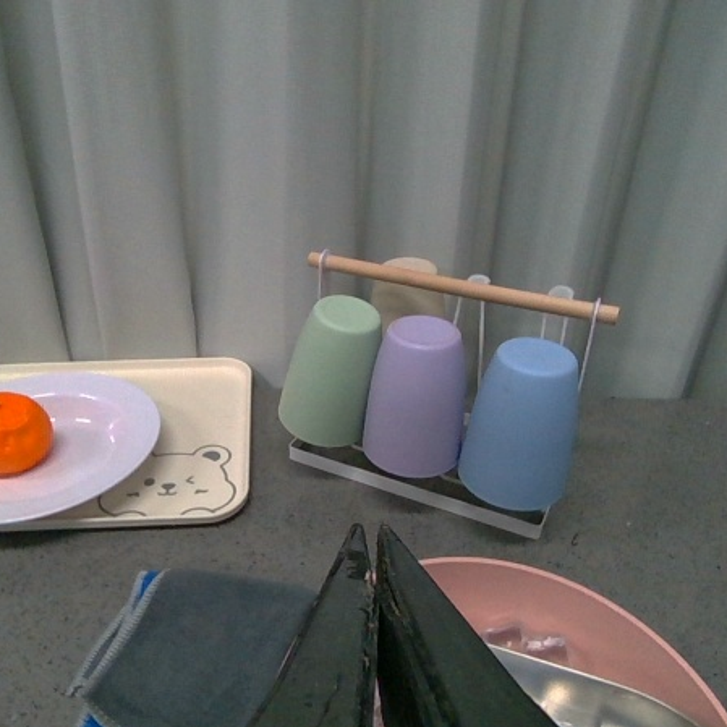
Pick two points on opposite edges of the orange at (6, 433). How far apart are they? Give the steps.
Physical span ≈ 7.2 cm
Endpoints: (6, 392), (6, 475)
Span in the image = 475 − 392 = 83 px
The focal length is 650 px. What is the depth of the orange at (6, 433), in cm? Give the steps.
Distance from the camera = focal length × physical span / span in the image = 650 × 7.2 / 83 = 56.4 cm
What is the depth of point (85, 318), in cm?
70.8
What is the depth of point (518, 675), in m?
0.31
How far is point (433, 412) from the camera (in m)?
0.46
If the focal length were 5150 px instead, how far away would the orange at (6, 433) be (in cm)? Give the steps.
Distance from the camera = focal length × physical span / span in the image = 5150 × 7.2 / 83 = 446.7 cm
